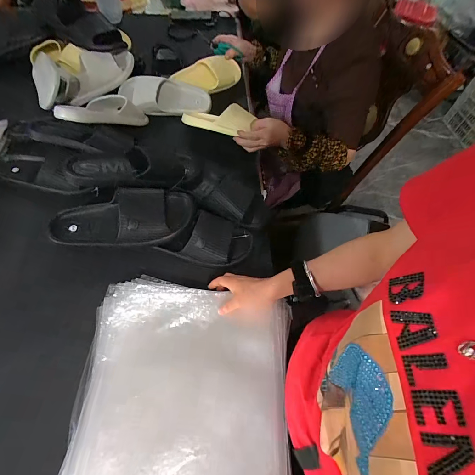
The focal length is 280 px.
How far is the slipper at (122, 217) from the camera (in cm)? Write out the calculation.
Opposite edges: (51, 220), (195, 219)
Real span across the view: about 30.1 cm
Apparent span = sqrt((195 - 51)^2 + (220 - 219)^2) = 144 px
Depth = focal length * real span / apparent span = 280 * 30.1 / 144 = 58.5 cm
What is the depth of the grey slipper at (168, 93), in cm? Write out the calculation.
Opposite edges: (117, 93), (211, 99)
Real span across the view: about 28.8 cm
Apparent span = sqrt((211 - 117)^2 + (99 - 93)^2) = 94 px
Depth = focal length * real span / apparent span = 280 * 28.8 / 94 = 85.8 cm
